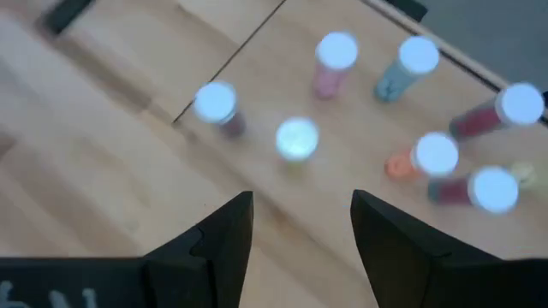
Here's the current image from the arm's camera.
Question: How far do the fingertips need to slide left or right to match up with the small bottle near column 415, row 63? Say it as you would aloud.
Answer: three inches to the right

Question: If the end effector should aim straight at the white cap near column 337, row 50, what in-plane move is needed? Say it as you would aloud.
Answer: one inch to the right and two inches up

Question: Up or down from the gripper's aim in the wrist cam: how far to the small bottle near column 415, row 63? Say it as you would aloud.
Answer: two inches up

Question: Compute the distance along the gripper's forward axis from the finger tips to the small bottle near column 415, row 63. Say it as you would aloud.
Answer: four inches

Question: By how much should the gripper move forward to bring its tips level with the white cap near column 337, row 50? Say it as you would aloud.
Answer: four inches

